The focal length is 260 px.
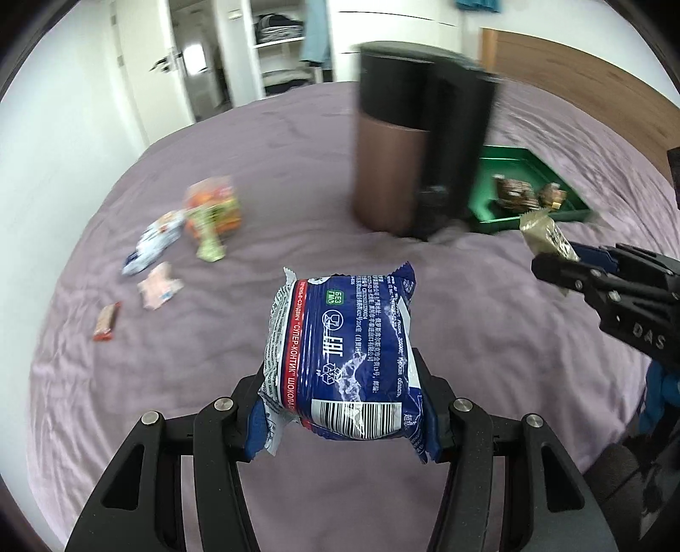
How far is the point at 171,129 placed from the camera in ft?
4.04

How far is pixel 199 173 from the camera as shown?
18.15 inches

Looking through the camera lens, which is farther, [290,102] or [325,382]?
[290,102]

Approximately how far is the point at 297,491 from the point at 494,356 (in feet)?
0.64

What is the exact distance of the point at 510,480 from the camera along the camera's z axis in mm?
50

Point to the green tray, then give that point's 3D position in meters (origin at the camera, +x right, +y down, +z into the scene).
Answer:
(504, 223), at (0.213, -0.082, 0.286)

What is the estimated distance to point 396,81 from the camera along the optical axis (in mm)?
160

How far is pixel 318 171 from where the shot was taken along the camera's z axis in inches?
16.05

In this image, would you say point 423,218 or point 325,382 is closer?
point 325,382

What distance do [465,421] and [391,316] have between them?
0.144 feet

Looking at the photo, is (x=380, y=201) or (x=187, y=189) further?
(x=187, y=189)

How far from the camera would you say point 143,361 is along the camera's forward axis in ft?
0.69

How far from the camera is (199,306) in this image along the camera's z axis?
0.25m

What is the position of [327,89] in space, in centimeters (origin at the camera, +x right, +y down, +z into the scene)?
(-5.9, -83.3, 87.2)

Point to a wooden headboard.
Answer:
(595,76)

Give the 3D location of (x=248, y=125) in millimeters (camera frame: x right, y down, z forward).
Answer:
(-273, -476, 632)

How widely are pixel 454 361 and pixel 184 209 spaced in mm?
448

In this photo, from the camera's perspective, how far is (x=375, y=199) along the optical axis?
277mm

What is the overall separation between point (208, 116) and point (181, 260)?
3.44 m
